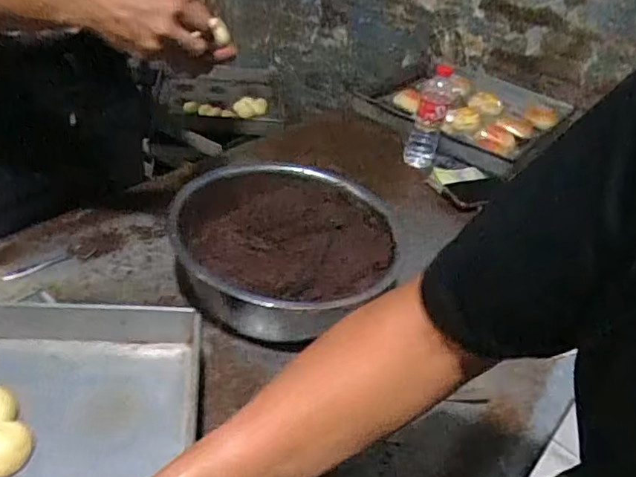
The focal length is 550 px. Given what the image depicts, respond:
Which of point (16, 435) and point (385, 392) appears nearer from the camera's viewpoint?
point (385, 392)

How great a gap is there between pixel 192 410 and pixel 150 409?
4.8 cm

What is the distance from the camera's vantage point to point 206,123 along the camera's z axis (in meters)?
1.79

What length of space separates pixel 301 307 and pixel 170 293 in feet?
0.86

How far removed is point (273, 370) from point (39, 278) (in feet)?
1.28

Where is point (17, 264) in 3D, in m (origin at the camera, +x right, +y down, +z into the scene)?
(-0.475, 0.041, 0.843)

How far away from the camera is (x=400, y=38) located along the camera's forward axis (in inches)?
82.94

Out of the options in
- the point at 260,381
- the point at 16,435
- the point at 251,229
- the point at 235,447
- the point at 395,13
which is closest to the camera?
the point at 235,447

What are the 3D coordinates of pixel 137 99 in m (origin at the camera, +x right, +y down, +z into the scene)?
(-0.346, -0.265, 1.037)

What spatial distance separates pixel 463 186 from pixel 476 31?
0.68 meters

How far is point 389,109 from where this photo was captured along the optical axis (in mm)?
1456

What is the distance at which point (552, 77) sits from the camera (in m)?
1.72

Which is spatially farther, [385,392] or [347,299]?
[347,299]

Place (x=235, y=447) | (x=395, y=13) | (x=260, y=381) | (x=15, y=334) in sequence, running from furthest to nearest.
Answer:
(x=395, y=13)
(x=260, y=381)
(x=15, y=334)
(x=235, y=447)

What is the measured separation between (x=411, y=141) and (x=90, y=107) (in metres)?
0.69

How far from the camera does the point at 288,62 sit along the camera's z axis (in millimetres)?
2206

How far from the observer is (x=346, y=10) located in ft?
6.56

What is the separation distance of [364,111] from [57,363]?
3.458 ft

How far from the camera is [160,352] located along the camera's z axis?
677 millimetres

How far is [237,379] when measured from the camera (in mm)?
735

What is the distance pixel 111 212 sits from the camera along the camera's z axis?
99.1cm

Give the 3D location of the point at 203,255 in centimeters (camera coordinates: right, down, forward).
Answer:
(-15.6, 2.4, 74.6)

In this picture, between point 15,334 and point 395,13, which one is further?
point 395,13
